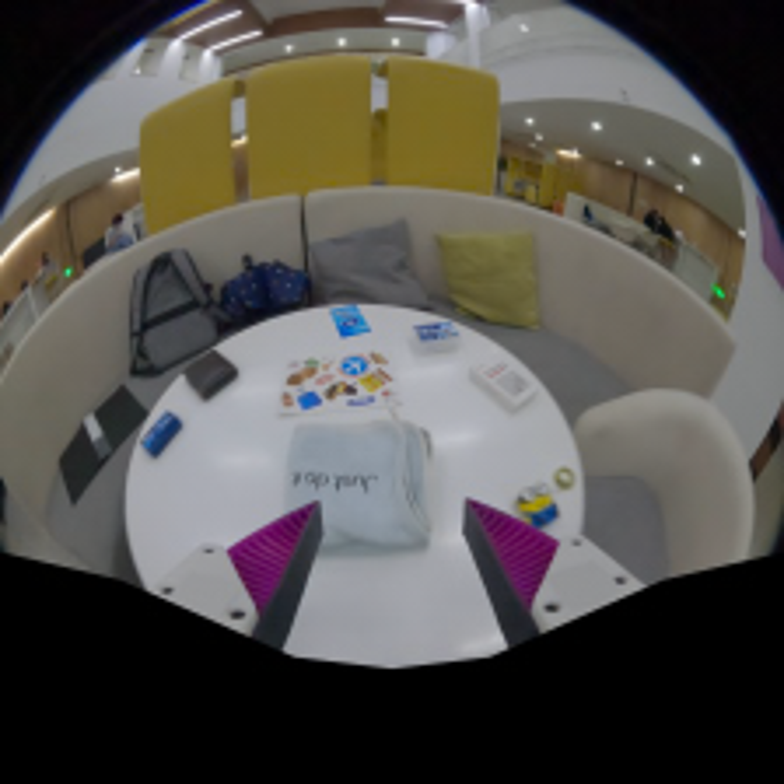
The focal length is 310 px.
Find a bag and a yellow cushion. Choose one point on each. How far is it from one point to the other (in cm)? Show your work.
Bag: at (369, 481), depth ≈ 40.7 cm
Yellow cushion: at (495, 278), depth ≈ 111.9 cm
Difference in the image plane ≈ 72.4 cm
Depth difference = 111.9 − 40.7 = 71.2 cm
Total distance = √(difference in the image plane² + depth difference²) = √(72.4² + 71.2²) = 101.5 cm
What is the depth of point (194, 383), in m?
0.525
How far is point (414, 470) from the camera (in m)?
0.418
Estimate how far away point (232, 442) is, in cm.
46.1
